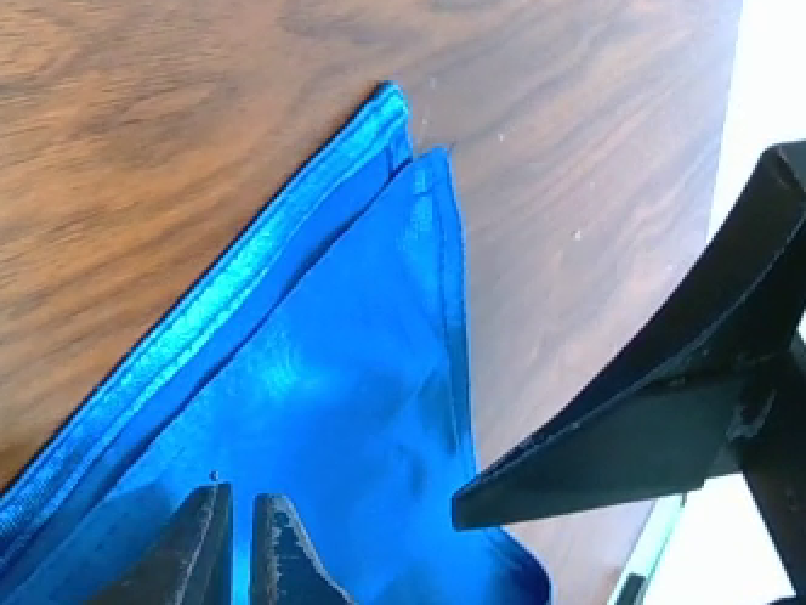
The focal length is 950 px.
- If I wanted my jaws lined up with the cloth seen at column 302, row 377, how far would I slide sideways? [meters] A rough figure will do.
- That's 0.01 meters to the right.
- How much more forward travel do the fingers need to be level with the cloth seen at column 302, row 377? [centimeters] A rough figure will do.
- Around 4 centimeters to go.
